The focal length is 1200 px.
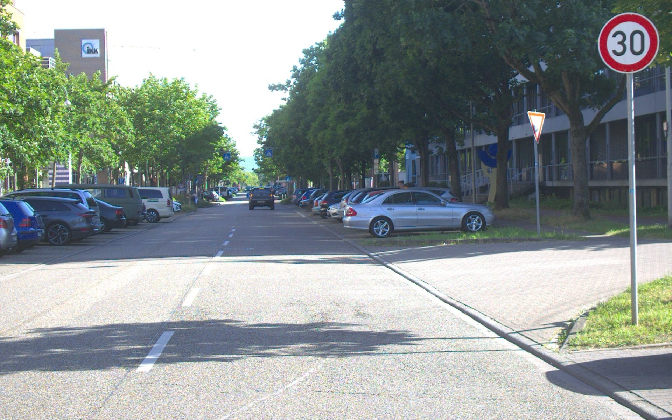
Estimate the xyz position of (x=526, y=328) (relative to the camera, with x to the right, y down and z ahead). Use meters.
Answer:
(2.13, 1.35, 13.25)

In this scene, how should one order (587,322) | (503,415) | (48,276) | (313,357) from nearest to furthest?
(503,415)
(313,357)
(587,322)
(48,276)

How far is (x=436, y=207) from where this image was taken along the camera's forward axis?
36.8 m

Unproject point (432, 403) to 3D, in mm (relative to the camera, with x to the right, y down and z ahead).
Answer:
(727, 1444, 8796)

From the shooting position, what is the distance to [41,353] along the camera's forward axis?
11901mm

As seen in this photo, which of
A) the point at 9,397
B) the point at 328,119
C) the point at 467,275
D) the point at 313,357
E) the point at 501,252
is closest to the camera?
the point at 9,397

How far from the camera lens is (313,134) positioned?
7181cm

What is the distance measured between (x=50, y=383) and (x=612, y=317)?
592cm

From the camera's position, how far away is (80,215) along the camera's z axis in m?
36.3

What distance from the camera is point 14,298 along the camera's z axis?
1844 centimetres

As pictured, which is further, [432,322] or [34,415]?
[432,322]

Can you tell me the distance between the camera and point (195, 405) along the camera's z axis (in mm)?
8755

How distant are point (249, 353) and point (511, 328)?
11.2ft

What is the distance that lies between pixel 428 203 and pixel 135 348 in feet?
83.1

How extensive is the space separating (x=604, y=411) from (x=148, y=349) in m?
5.09

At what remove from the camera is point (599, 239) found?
90.3 ft

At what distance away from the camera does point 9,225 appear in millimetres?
28847

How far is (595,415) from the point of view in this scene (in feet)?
27.5

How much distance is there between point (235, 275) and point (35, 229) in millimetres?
10934

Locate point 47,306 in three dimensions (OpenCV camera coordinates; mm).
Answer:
(-4075, 1416, 17061)

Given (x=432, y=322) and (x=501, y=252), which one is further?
(x=501, y=252)

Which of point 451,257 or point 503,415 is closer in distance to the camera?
point 503,415

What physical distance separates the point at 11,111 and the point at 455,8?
885 inches
